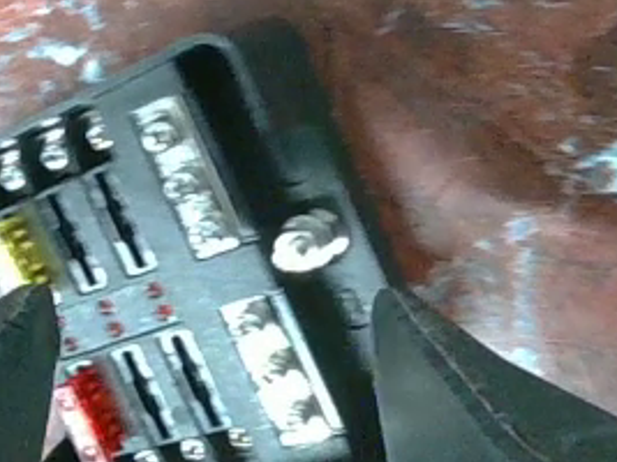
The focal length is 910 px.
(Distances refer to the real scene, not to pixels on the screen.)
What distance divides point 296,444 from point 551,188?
67 mm

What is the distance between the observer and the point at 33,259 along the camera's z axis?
177 millimetres

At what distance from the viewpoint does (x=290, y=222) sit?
16.5 centimetres

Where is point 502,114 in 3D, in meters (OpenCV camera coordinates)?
(0.035, -0.021, 0.168)

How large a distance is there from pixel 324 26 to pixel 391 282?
51 millimetres

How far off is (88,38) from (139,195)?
4.5 centimetres

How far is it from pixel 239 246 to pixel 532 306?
0.06m

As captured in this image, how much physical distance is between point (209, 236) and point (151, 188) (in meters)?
0.01

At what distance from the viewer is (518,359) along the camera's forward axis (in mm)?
182

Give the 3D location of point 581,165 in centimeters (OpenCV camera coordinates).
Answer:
(4.8, -1.2, 16.7)

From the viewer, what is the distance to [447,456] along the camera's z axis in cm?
10.3

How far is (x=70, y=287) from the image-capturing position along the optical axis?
6.95 inches

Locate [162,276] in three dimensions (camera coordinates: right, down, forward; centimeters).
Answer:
(-2.7, 0.8, 16.9)

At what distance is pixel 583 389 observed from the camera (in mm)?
180

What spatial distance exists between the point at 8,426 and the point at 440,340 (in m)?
0.06

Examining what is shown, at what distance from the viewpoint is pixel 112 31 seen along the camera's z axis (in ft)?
0.61

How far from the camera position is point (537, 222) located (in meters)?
0.17

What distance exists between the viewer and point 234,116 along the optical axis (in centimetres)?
16.2

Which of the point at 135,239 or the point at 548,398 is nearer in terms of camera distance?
the point at 548,398

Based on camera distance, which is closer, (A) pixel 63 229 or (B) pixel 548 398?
(B) pixel 548 398
